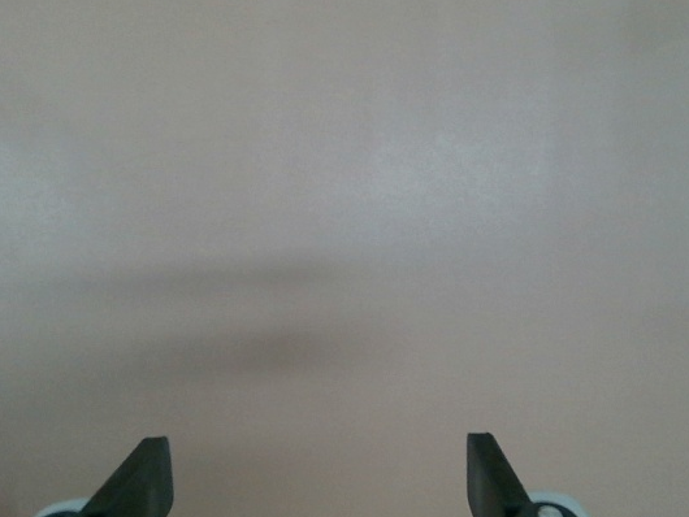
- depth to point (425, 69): 0.557 m
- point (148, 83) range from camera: 0.564 m
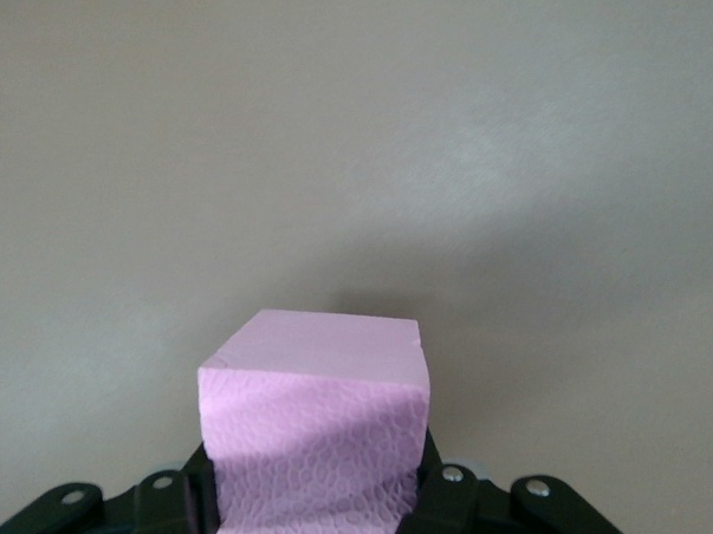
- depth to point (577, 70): 0.258 m
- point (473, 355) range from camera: 0.282 m
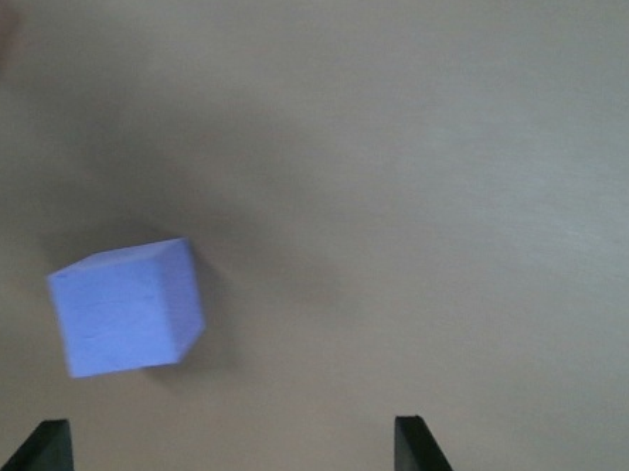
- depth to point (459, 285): 0.329 m
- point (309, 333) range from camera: 0.338 m
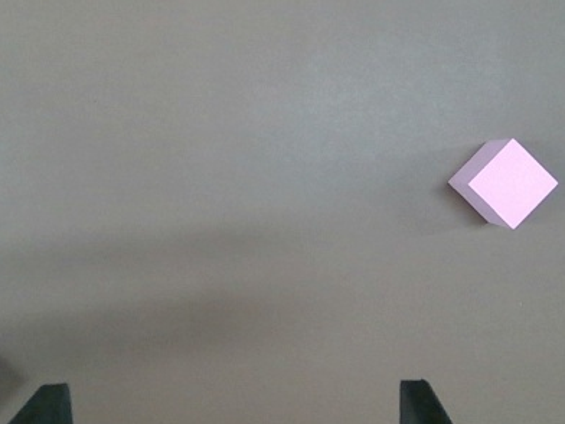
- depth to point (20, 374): 0.596 m
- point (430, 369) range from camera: 0.592 m
